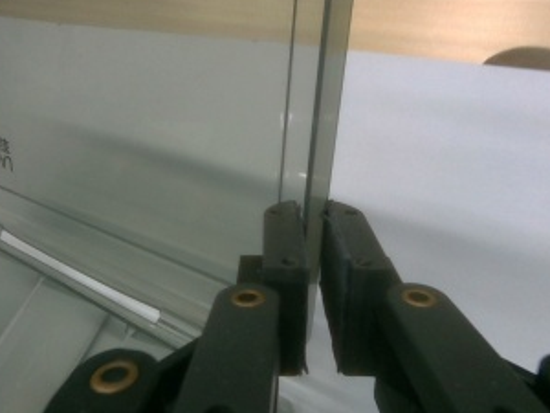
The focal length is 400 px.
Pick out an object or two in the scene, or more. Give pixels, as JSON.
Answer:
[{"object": "lid", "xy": [142, 125]}]

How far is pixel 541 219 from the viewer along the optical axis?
15.0 cm

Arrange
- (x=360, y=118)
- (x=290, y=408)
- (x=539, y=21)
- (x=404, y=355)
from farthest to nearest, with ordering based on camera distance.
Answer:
(x=539, y=21) > (x=360, y=118) > (x=290, y=408) > (x=404, y=355)

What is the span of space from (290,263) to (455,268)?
3.74 inches

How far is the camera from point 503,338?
0.135 m

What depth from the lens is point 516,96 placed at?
0.584ft

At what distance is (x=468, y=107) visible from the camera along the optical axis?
0.596 feet

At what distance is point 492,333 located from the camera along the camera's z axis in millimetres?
137

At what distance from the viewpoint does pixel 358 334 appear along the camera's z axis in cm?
8.0

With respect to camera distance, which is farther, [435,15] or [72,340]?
[435,15]

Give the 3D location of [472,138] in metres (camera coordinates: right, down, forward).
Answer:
(0.086, -0.030, 0.174)

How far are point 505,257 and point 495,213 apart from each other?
0.060ft

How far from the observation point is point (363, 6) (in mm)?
267

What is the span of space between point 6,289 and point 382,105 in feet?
0.649

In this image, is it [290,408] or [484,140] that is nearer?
[290,408]

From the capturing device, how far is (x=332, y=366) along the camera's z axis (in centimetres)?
14.6

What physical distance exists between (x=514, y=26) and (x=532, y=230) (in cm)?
13.8

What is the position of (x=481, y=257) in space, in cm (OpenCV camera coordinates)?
(7.7, 1.9, 14.9)
